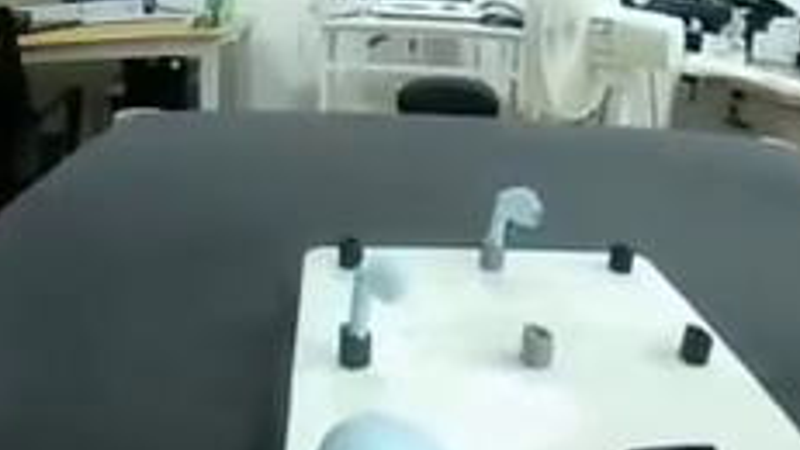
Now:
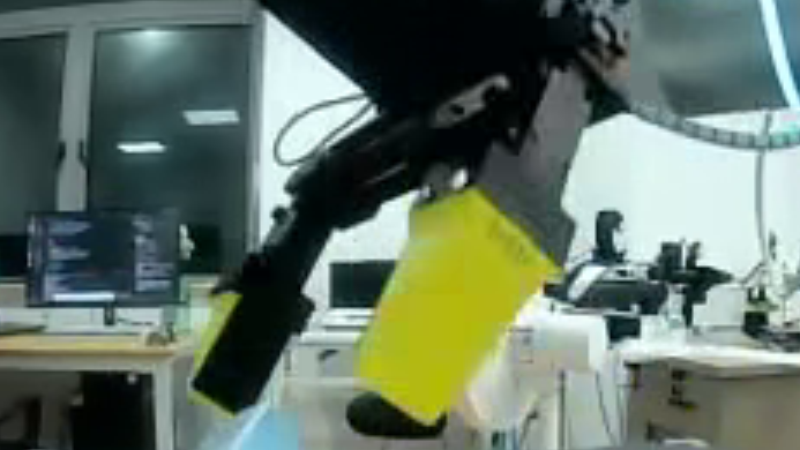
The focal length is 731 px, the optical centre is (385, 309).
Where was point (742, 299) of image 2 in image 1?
[796, 39]
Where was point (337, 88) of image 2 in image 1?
out of view
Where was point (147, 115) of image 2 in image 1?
out of view
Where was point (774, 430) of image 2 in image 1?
out of view
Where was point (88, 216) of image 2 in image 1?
out of view
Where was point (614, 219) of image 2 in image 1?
out of view
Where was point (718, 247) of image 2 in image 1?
out of view
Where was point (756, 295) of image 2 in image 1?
out of view
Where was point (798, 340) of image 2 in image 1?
out of view
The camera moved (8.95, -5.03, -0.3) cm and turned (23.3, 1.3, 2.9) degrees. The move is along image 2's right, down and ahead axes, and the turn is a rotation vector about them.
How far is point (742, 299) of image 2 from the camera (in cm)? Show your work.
Match in image 1: (796, 39)
Lens distortion: too large to triangulate
Depth ~ 248.2 cm
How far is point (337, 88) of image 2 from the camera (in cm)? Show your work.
Match in image 1: out of view, so can't triangulate
Depth ~ 283.7 cm
